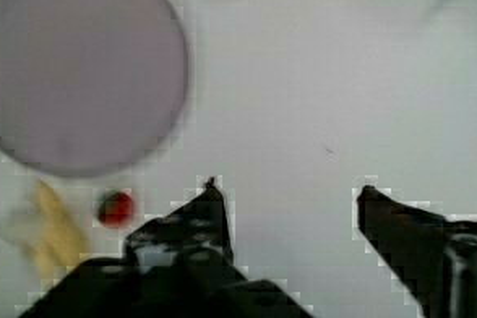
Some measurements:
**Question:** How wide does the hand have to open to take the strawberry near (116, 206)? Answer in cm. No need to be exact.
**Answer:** 4

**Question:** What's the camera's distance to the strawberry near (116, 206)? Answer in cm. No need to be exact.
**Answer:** 52

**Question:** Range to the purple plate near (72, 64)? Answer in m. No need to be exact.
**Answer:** 0.47

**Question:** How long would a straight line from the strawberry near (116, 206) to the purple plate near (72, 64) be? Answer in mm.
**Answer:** 157

